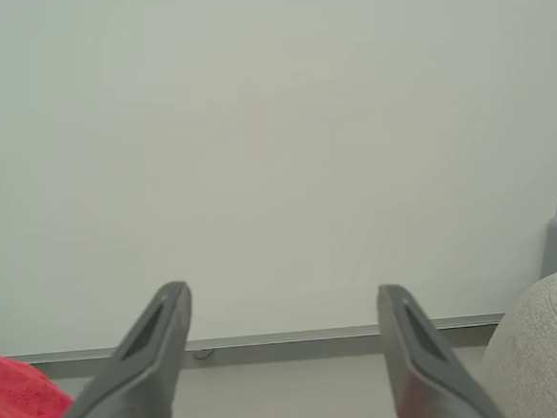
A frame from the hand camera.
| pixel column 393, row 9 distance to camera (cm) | 52.1 |
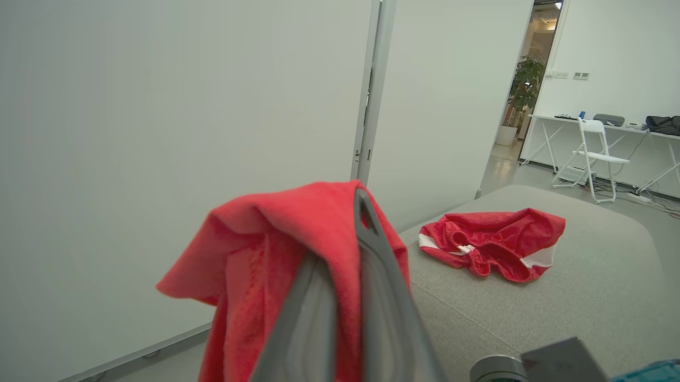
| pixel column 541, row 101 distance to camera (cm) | 375.1 |
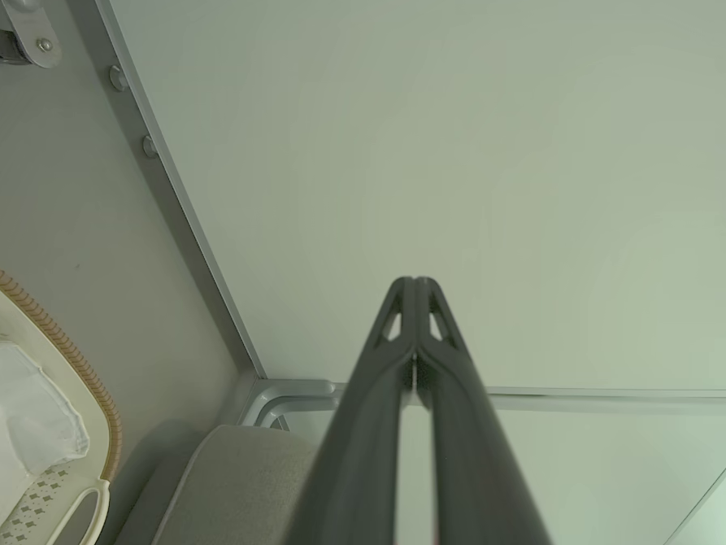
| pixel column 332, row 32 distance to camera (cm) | 49.2 |
